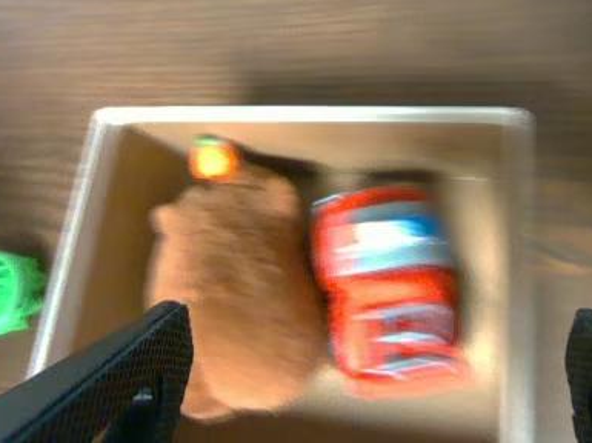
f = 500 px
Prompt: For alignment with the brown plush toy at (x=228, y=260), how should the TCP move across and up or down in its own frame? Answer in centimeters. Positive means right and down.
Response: (-6.1, 5.3)

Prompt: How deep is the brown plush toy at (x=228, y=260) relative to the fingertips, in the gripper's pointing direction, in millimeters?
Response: 102

